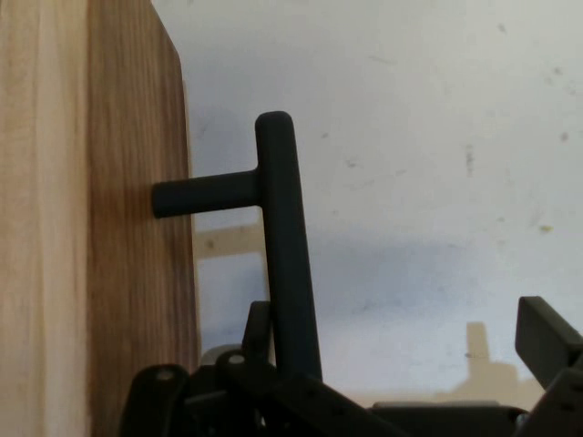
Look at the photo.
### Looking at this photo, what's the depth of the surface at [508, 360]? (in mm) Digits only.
239

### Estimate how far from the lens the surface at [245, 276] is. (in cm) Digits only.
26.6

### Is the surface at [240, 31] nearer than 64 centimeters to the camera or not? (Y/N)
Y

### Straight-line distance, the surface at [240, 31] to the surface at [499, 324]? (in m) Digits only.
0.202

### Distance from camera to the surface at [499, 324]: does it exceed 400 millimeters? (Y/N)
N

